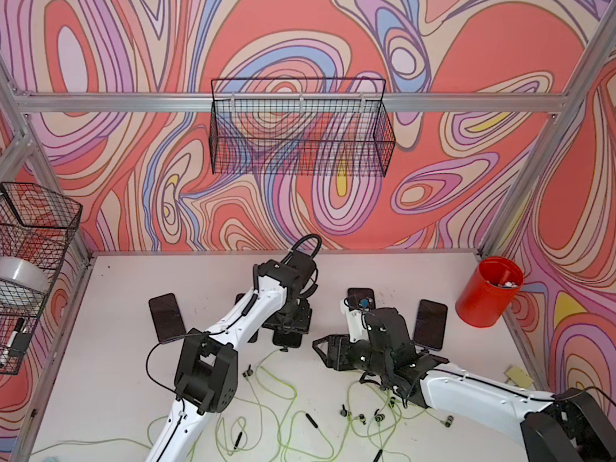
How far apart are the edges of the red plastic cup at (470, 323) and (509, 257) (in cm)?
18.5
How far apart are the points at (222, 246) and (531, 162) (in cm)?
82.9
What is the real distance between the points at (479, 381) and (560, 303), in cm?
56.3
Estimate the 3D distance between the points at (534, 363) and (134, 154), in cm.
111.7
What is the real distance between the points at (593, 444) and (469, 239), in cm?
86.5
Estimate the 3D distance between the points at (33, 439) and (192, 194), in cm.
68.3
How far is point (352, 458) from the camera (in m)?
0.865
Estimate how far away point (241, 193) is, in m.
1.114
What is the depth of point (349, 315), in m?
0.822
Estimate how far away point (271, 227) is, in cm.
120.8
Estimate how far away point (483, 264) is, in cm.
101.5
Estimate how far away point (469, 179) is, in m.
1.093
